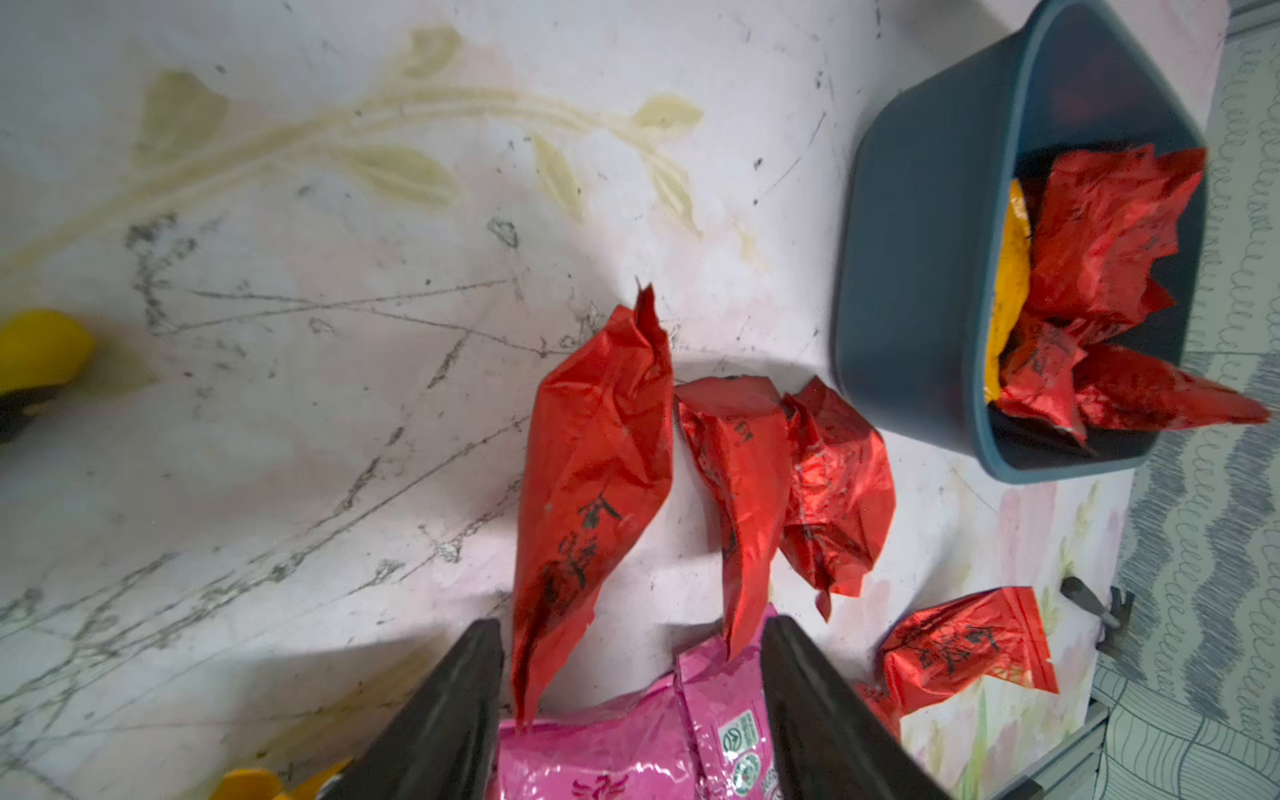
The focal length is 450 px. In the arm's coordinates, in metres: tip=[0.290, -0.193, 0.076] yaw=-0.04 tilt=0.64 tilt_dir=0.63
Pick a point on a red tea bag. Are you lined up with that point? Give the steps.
Red tea bag: at (731, 412)
Spot straight below the gripper: (538, 538)
Gap right in the image ≈ 0.061 m
Gap up in the image ≈ 0.038 m
Image right, in the arm's axes = (cos(yaw), sin(yaw)) = (cos(-0.04), sin(-0.04)) = (0.999, -0.040)
Image up, in the arm's axes = (-sin(yaw), cos(yaw)) = (0.040, 0.999)
Move = gap right × image right + gap up × image up = 0.061 × (0.999, -0.040) + 0.038 × (0.040, 0.999) = (0.062, 0.036) m
New position = tip + move = (0.290, -0.193) + (0.062, 0.036) = (0.352, -0.157) m
Distance to move = √(0.062² + 0.036²) = 0.072 m
Lined up (within 0.02 m)? 0.072 ≥ 0.02, so no
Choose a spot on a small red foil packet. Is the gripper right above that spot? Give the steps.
Small red foil packet: at (1135, 393)
Spot straight below the gripper: (538, 538)
Gap right in the image ≈ 0.308 m
Gap up in the image ≈ 0.035 m
Image right, in the arm's axes = (cos(yaw), sin(yaw)) = (cos(-0.04), sin(-0.04)) = (0.999, -0.040)
Image up, in the arm's axes = (-sin(yaw), cos(yaw)) = (0.040, 0.999)
Move = gap right × image right + gap up × image up = 0.308 × (0.999, -0.040) + 0.035 × (0.040, 0.999) = (0.309, 0.023) m
New position = tip + move = (0.290, -0.193) + (0.309, 0.023) = (0.599, -0.170) m
Distance to move = √(0.309² + 0.023²) = 0.310 m
Lined up (within 0.02 m)? 0.310 ≥ 0.02, so no
